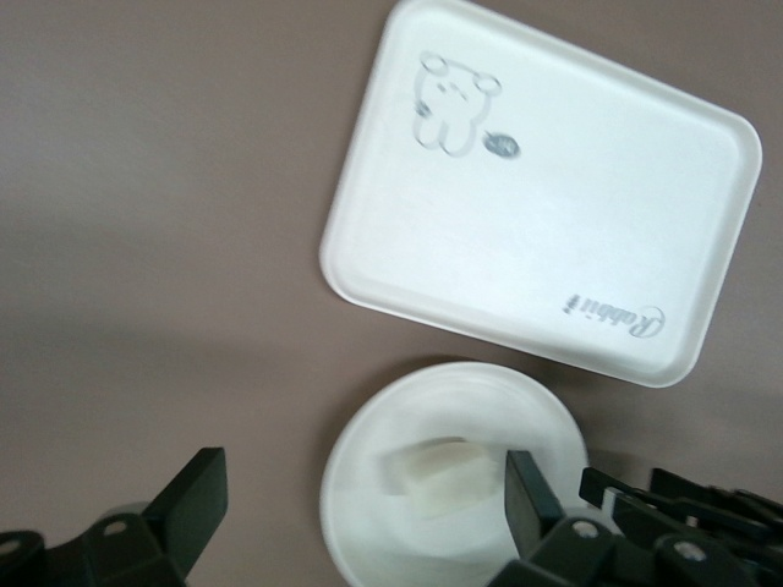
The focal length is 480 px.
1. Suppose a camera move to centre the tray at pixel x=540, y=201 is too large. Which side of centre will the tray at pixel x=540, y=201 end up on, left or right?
left
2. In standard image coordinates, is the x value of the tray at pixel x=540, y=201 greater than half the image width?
yes
